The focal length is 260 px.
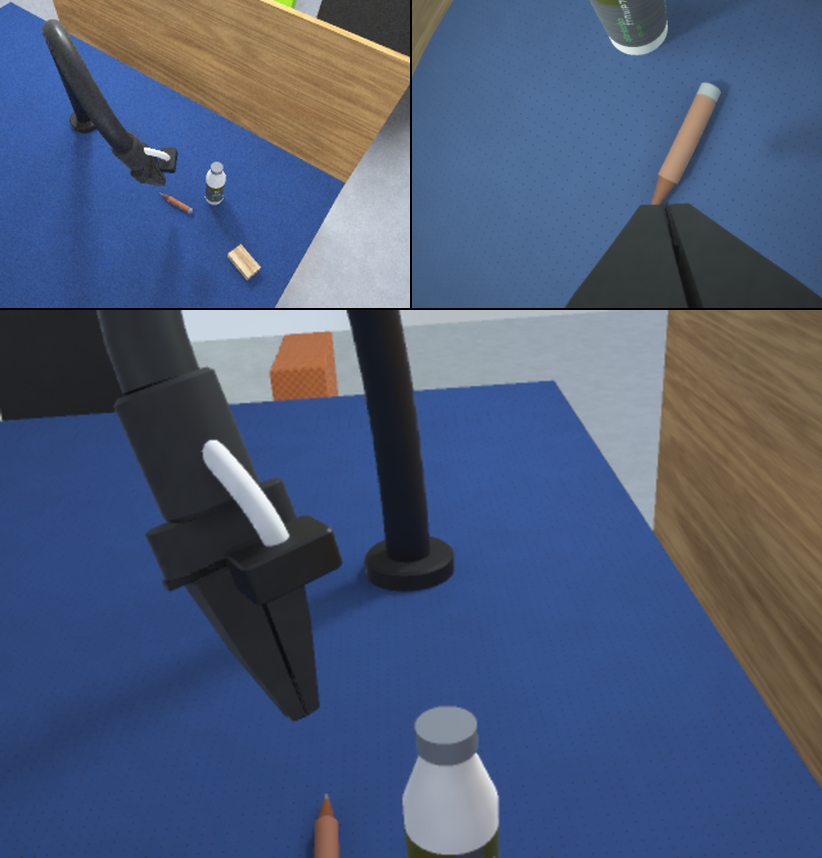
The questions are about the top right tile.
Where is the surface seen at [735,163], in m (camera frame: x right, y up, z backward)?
(0.086, -0.007, -0.177)

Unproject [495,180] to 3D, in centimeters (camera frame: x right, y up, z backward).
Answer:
(-10.9, -2.5, -21.9)

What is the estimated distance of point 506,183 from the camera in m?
0.216

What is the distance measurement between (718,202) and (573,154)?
11.5 centimetres

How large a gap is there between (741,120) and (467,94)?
9.85 inches

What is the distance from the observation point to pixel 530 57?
0.711 feet

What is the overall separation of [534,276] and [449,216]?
11.2 centimetres

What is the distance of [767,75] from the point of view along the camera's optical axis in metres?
0.173

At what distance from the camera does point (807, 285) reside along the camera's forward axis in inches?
6.25

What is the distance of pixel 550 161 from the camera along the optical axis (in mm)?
208

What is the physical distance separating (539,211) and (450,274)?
0.151 meters

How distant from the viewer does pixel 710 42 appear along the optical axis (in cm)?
18.4

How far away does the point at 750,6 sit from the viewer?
6.96 inches

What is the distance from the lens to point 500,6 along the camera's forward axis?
0.753 ft

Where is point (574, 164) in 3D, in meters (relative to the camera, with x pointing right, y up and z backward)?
(-0.033, -0.008, -0.203)

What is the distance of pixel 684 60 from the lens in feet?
0.616
